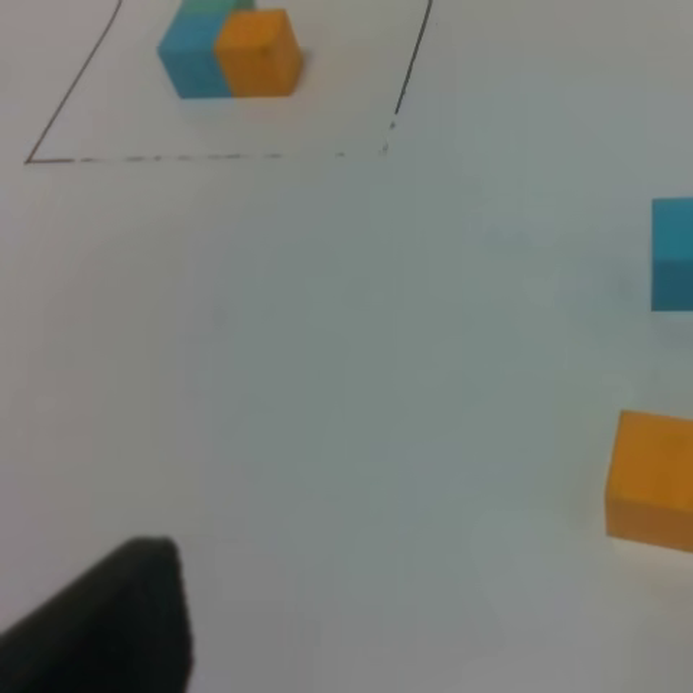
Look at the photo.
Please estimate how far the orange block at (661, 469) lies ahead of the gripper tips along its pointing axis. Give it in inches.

8.1

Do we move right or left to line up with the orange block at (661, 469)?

right

